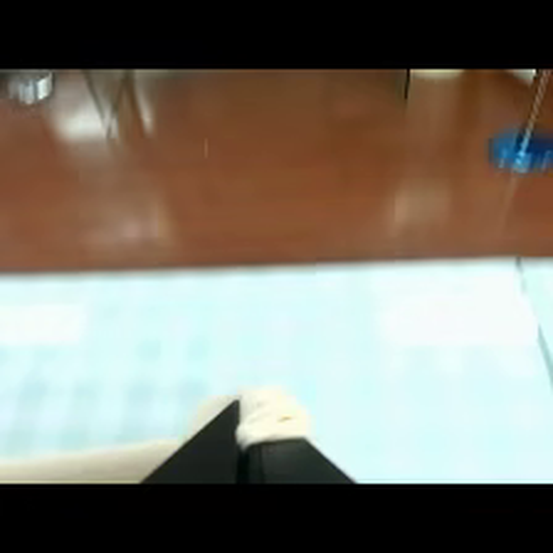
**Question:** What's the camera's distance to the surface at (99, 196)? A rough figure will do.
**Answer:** Roughly 79cm.

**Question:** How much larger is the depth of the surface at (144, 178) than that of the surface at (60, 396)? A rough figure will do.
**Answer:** Roughly 21cm.

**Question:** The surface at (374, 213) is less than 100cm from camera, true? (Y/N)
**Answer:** Y.

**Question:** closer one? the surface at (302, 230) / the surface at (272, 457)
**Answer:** The surface at (272, 457).

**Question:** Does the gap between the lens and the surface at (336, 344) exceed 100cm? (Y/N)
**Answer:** N.

